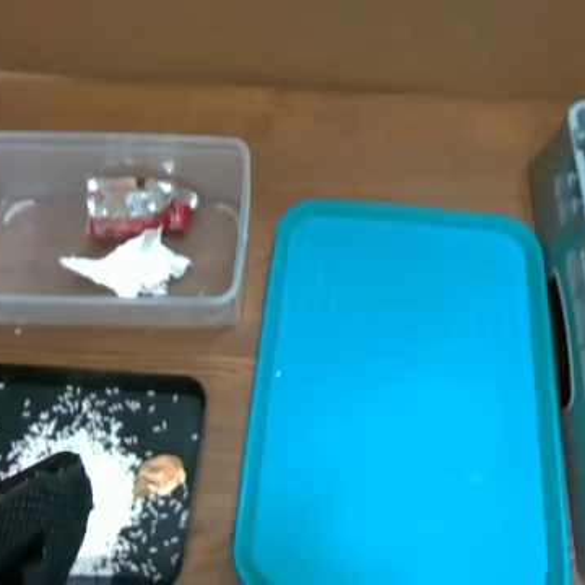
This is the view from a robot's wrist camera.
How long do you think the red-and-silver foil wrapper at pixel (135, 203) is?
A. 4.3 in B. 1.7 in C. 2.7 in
A
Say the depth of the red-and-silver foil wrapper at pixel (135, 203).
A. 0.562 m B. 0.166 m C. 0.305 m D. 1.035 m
A
